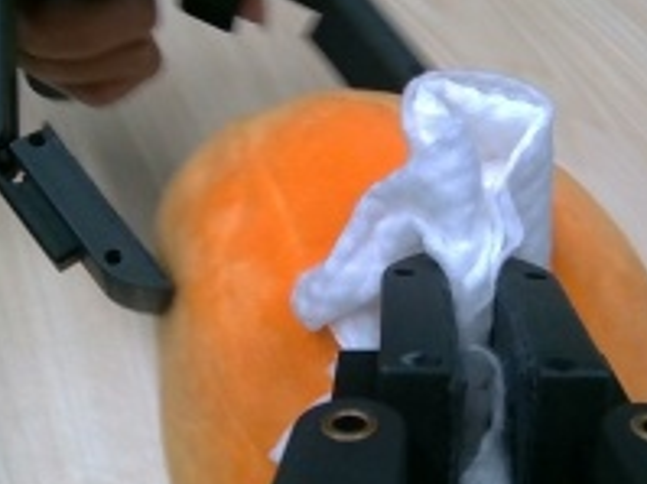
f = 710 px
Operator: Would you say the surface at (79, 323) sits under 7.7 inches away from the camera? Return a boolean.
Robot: false
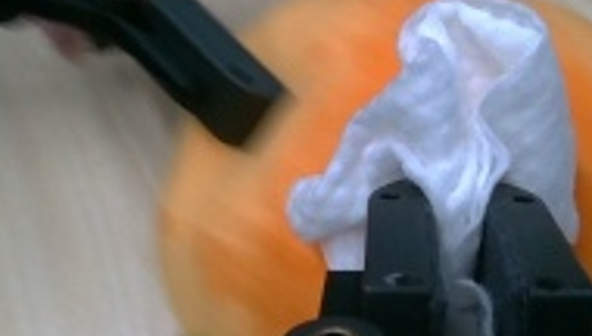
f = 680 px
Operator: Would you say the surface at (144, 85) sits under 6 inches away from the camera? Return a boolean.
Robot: false
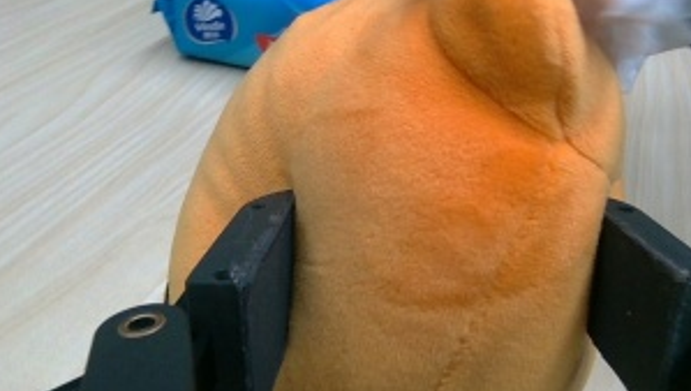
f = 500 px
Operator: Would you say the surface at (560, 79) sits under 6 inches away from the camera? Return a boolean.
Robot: true
